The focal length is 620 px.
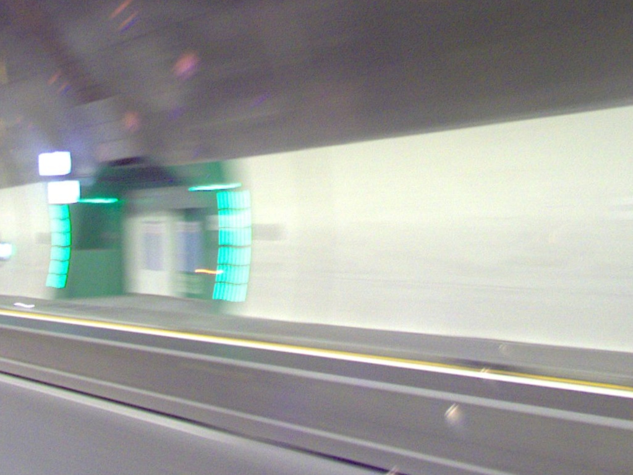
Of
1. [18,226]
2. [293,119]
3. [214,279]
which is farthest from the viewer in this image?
[18,226]

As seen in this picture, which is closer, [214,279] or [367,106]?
[367,106]

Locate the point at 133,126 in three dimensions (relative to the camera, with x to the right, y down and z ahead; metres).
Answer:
(-3.89, -2.30, 12.77)

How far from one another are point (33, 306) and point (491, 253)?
1083cm

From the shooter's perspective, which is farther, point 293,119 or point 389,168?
point 293,119

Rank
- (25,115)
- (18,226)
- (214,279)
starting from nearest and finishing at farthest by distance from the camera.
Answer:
(214,279) < (25,115) < (18,226)

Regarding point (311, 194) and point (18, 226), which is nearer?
point (311, 194)

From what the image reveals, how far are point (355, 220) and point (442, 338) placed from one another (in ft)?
7.84

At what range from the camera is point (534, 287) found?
8.85 meters

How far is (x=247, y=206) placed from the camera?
11.8 metres

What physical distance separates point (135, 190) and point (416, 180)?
798 cm

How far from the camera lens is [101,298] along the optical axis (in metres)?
15.2

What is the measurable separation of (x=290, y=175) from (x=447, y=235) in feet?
10.0

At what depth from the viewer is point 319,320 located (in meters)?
10.6

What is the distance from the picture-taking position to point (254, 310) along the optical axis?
11.4m

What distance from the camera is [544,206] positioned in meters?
8.84

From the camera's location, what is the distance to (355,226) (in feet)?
34.5

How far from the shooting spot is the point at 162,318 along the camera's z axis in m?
11.8

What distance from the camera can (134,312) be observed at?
12801 mm

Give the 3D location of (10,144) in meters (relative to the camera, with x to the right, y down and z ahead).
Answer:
(-8.09, -2.41, 15.50)

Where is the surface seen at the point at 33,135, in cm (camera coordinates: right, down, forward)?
(-709, -249, 1474)

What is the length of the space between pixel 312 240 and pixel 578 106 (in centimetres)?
462

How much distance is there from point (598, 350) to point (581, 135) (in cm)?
268
